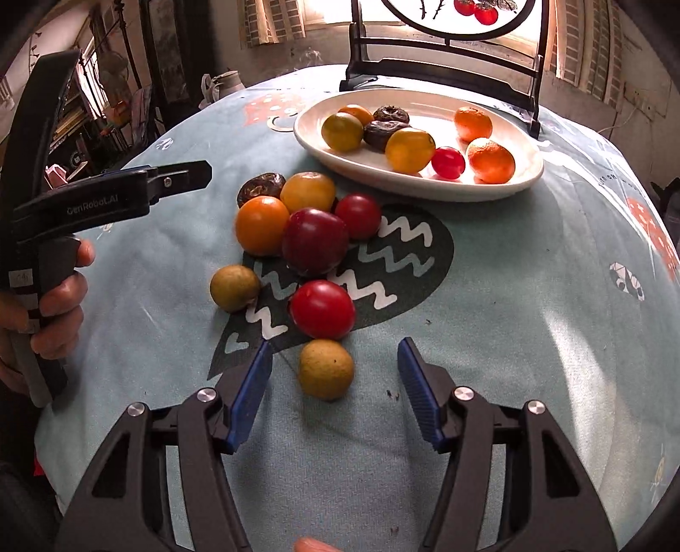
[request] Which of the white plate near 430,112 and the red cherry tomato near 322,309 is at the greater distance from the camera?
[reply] the white plate
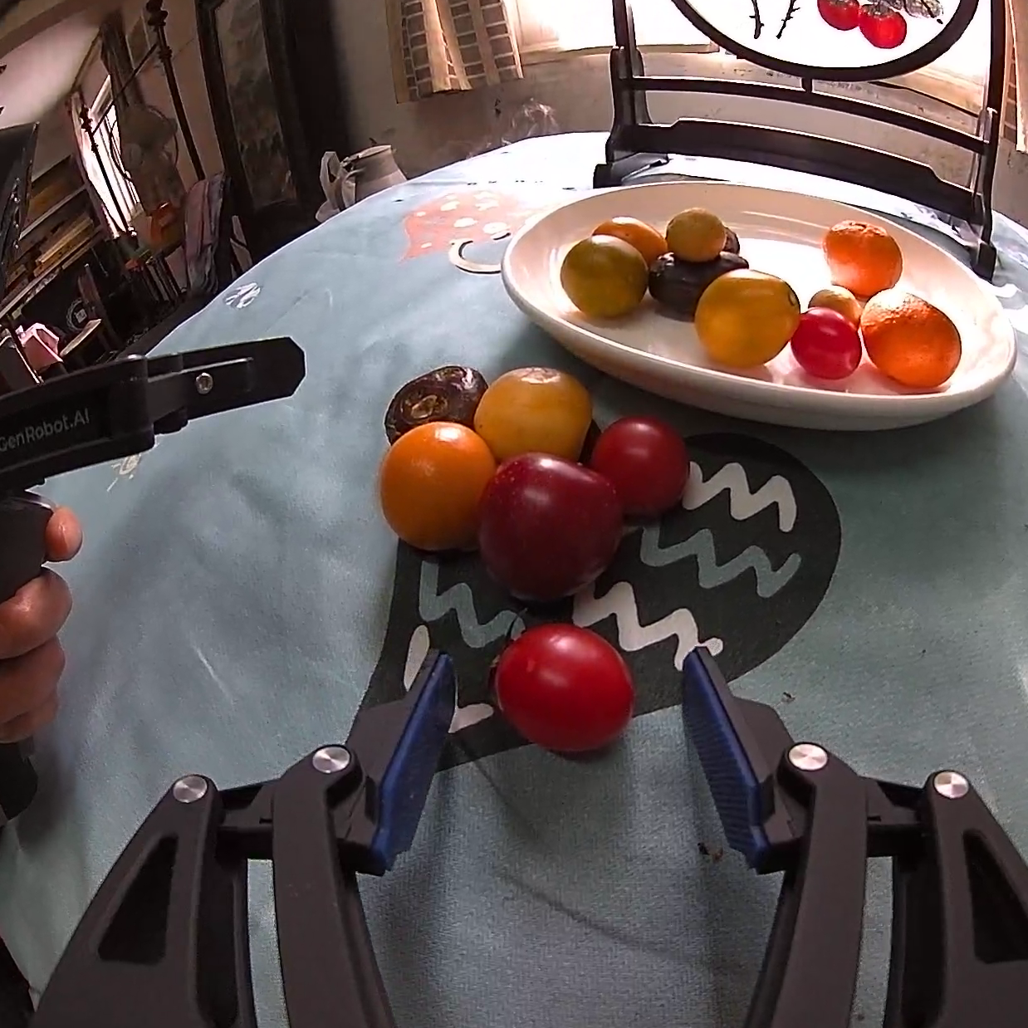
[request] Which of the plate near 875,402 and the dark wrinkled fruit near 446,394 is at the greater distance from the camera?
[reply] the dark wrinkled fruit
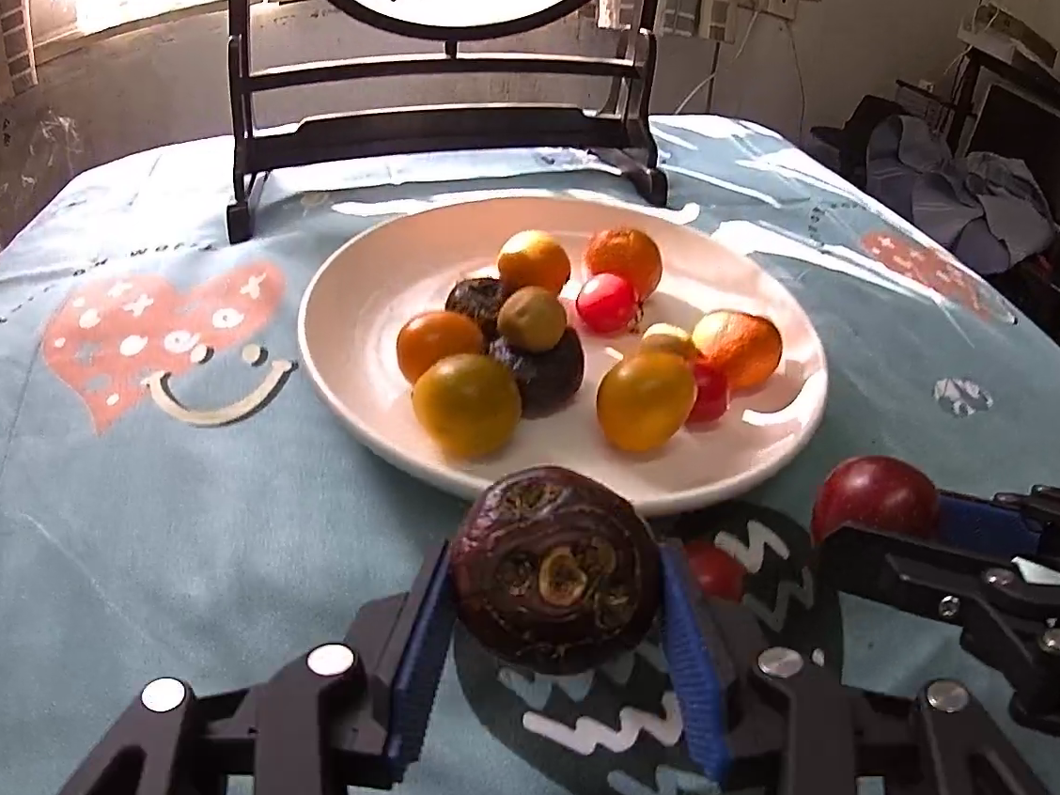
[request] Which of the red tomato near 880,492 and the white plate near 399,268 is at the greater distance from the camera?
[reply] the white plate
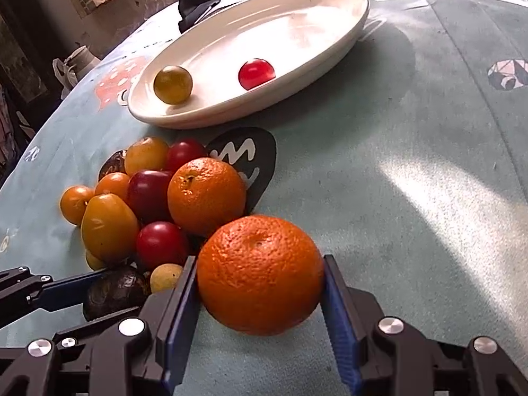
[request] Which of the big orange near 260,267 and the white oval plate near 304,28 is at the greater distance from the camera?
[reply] the white oval plate
